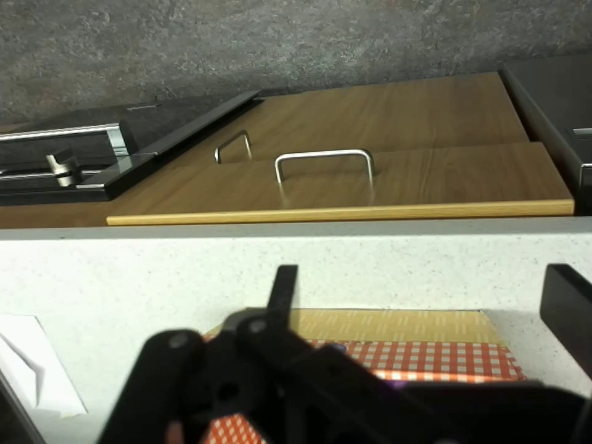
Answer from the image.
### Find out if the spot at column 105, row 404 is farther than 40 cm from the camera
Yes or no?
Yes.

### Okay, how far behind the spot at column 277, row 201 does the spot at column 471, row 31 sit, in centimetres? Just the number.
58

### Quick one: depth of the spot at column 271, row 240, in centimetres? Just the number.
40

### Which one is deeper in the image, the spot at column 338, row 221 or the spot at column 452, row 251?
spot at column 338, row 221

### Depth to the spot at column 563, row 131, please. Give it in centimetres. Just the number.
44

